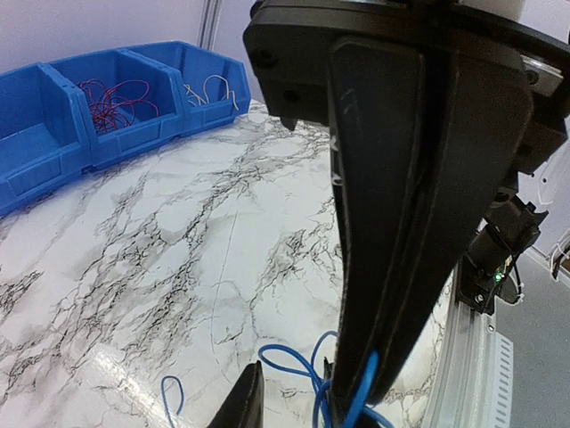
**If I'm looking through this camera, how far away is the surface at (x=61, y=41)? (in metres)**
about 0.364 metres

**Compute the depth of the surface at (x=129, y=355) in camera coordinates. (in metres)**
about 0.207 metres

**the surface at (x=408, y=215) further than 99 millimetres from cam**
no

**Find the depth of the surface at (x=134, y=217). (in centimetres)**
about 31.5 centimetres

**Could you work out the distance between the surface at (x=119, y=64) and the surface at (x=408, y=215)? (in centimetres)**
about 58.2 centimetres

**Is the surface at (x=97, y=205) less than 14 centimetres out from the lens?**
no

